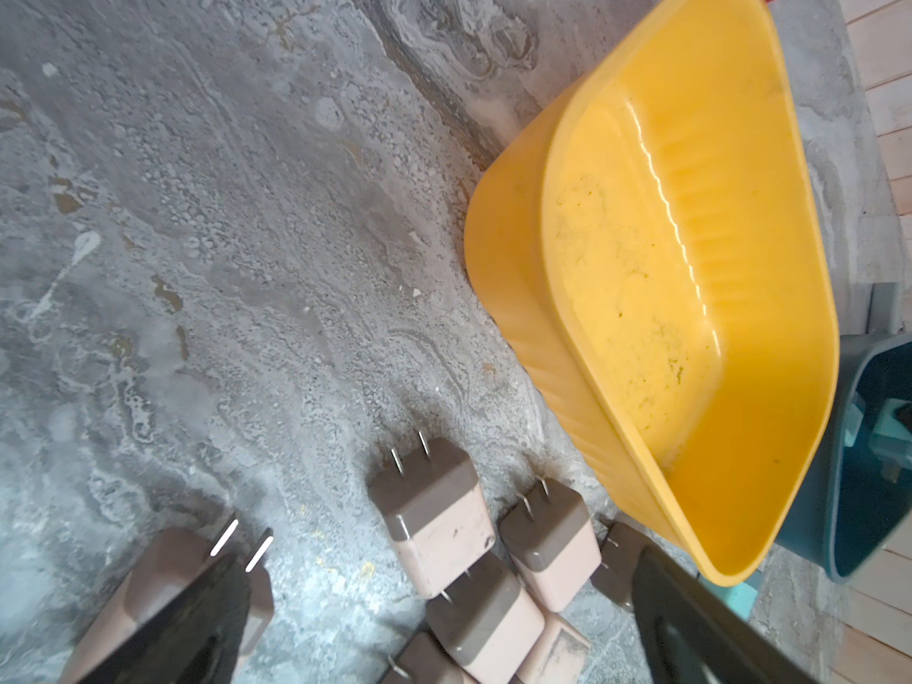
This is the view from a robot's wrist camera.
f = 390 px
### What left-right shift would put the TCP in line with the blue bin seen at (852, 504)?
Options: 36.2 cm right | 36.2 cm left
36.2 cm right

### I'm teleoperating. How do I nudge the gripper in its own frame to get to the yellow tub seen at (645, 261)?
Options: 12.3 cm left; 2.3 cm up; 16.5 cm forward | 12.3 cm right; 2.3 cm down; 16.5 cm forward | 12.3 cm right; 2.3 cm up; 16.5 cm forward | 12.3 cm left; 2.3 cm down; 16.5 cm forward
12.3 cm right; 2.3 cm up; 16.5 cm forward

### Tell me how much farther the gripper must advance to line up with the blue bin seen at (852, 504).
Options: 40.2 cm | 18.3 cm
18.3 cm

